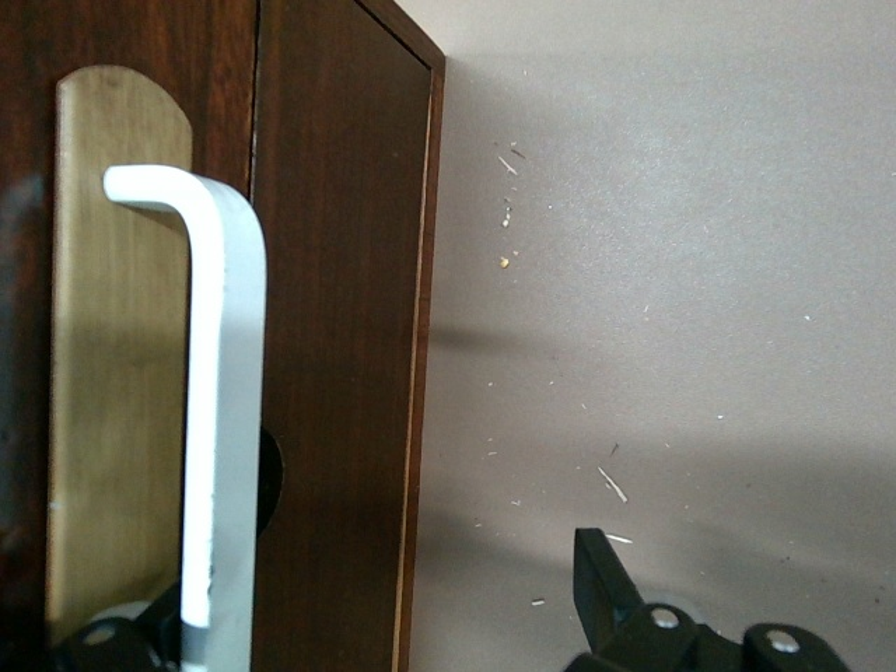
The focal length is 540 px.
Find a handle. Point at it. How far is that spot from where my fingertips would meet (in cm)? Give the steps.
Where the fingertips would meet: at (418, 547), depth ~ 16.4 cm
Handle: at (228, 273), depth ~ 9.8 cm
Ahead = object depth - fingertip depth = 9.8 - 16.4 = -6.6 cm
Right of the fingertips ~ -3.0 cm
Down from the fingertips ~ -7.5 cm
Total distance = sqrt(ahead**2 + right**2 + down**2) = sqrt((-6.6)**2 + (-3.0)**2 + (-7.5)**2) = 10.4 cm
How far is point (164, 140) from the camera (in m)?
0.121
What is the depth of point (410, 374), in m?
0.246
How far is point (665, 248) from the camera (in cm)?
21.1
